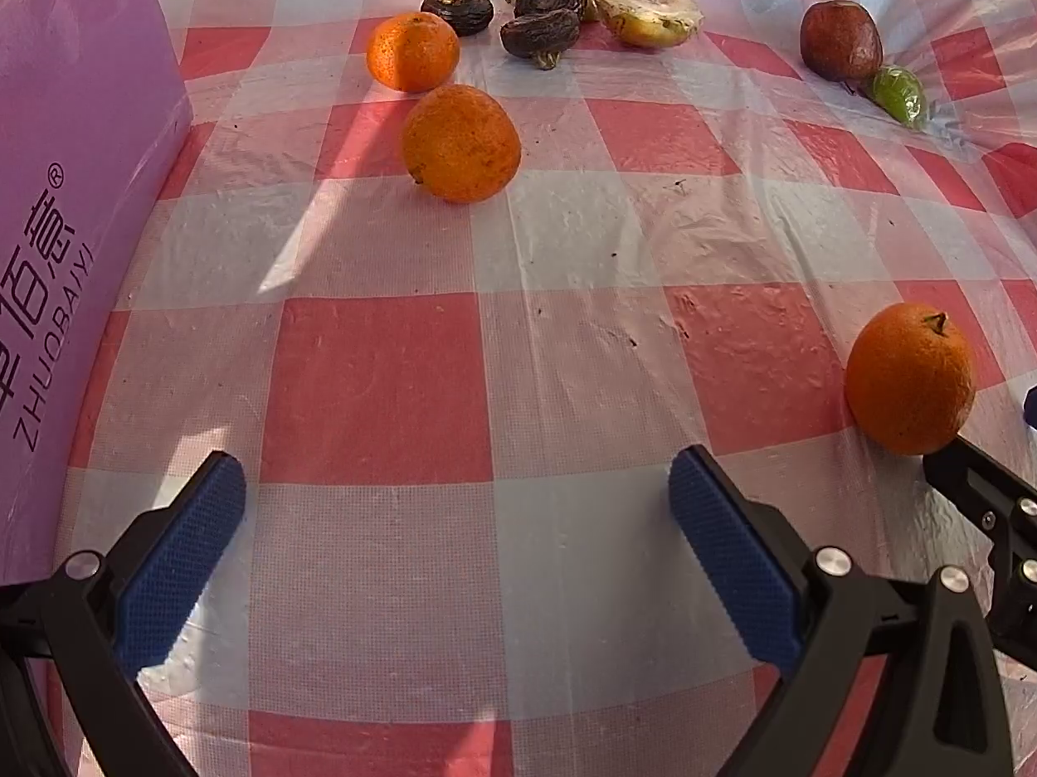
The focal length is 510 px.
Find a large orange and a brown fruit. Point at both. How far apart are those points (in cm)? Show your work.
Large orange: pixel (458, 141), depth ≈ 14.2 cm
Brown fruit: pixel (840, 40), depth ≈ 22.6 cm
Difference across the image ≈ 28.0 cm
Depth difference = 22.6 − 14.2 = 8.4 cm
Total distance = √(difference across the image² + depth difference²) = √(28.0² + 8.4²) = 29.2 cm
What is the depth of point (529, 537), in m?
0.11
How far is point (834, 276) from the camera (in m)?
0.15
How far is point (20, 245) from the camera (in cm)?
8.9
